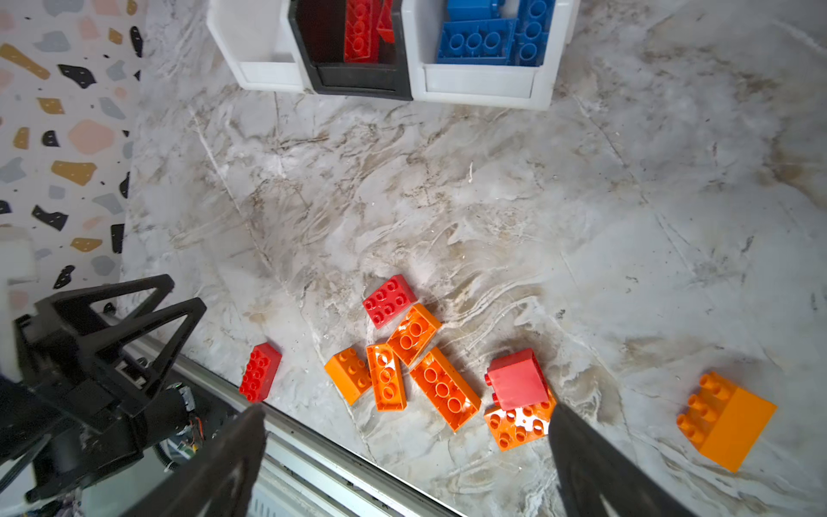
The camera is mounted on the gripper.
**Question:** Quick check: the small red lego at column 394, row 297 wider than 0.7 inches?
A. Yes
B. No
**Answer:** A. Yes

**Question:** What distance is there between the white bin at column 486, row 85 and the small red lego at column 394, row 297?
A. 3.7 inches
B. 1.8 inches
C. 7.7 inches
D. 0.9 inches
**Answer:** C. 7.7 inches

